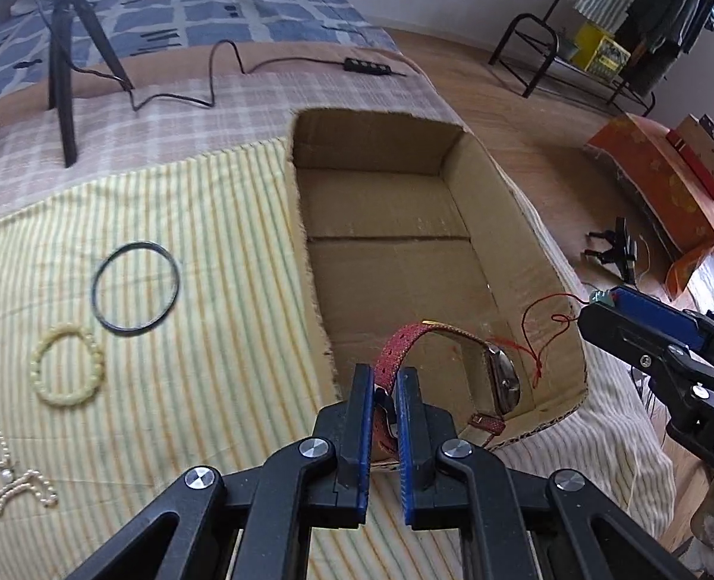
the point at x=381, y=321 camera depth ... 0.256 m
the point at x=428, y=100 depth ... 0.444 m
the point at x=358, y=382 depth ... 0.109 m
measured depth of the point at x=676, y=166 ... 1.012 m
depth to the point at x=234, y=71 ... 0.381 m
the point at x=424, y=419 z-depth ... 0.090 m
